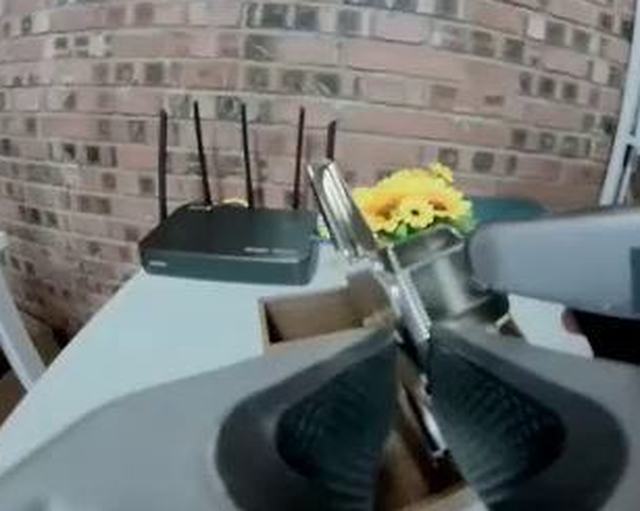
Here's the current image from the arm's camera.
Of pixel (182, 288) and the container at (313, 315), the one nearer the lens is the container at (313, 315).
Of pixel (409, 151) and pixel (424, 251), nearest the camera position is pixel (424, 251).
The camera sees pixel (582, 245) at a depth of 6.8 centimetres.
The distance between the lens and pixel (486, 265) is 9.8 centimetres.
